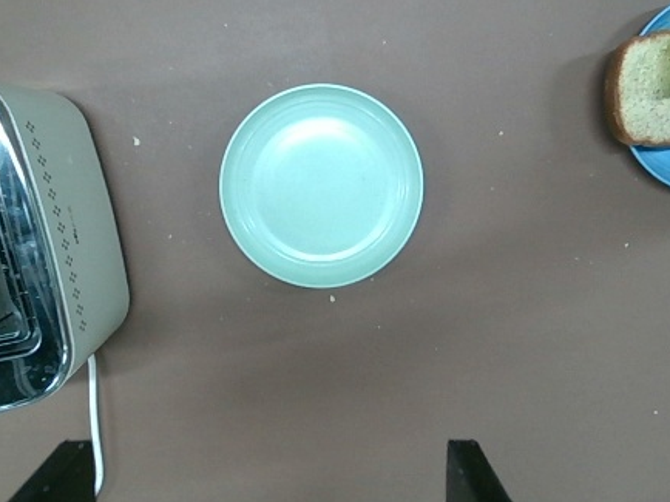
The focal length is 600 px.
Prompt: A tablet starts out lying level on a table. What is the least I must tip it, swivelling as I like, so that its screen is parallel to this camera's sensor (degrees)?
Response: 11

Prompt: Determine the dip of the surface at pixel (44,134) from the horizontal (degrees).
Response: 90

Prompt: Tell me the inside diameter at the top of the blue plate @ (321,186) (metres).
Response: 0.184

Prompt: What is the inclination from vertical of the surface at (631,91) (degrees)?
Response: 88

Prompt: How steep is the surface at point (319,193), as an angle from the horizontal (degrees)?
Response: 0

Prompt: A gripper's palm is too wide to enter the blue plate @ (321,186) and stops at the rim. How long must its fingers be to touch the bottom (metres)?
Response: 0.015

